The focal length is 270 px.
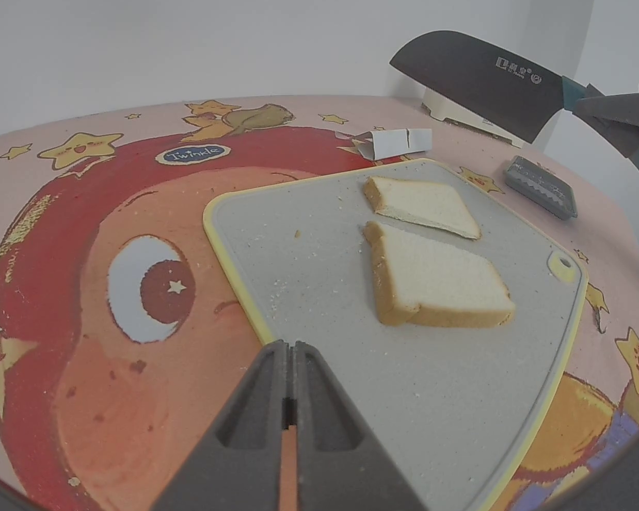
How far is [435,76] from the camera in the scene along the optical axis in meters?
0.217

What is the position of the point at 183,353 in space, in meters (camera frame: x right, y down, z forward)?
(-0.050, 0.039, 0.094)

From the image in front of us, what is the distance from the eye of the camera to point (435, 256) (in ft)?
0.458

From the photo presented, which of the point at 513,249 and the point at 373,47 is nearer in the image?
the point at 513,249

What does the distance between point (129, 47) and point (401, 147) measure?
1.146 feet

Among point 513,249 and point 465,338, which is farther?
point 513,249

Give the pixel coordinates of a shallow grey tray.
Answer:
(540, 187)

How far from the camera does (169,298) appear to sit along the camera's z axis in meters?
0.108

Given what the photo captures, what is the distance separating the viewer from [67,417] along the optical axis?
63 mm

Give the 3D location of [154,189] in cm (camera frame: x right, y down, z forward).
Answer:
(-11.2, -4.2, 15.9)

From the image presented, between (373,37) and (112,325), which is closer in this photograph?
(112,325)

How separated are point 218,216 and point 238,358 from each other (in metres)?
0.086

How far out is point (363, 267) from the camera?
0.145m

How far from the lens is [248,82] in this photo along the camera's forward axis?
34.9cm

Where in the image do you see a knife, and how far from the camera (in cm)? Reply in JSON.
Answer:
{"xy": [486, 78], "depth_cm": 19.7}

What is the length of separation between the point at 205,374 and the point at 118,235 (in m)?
0.094

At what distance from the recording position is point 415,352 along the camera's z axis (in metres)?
0.115

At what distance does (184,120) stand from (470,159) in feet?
1.222

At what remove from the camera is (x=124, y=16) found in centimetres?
18.4
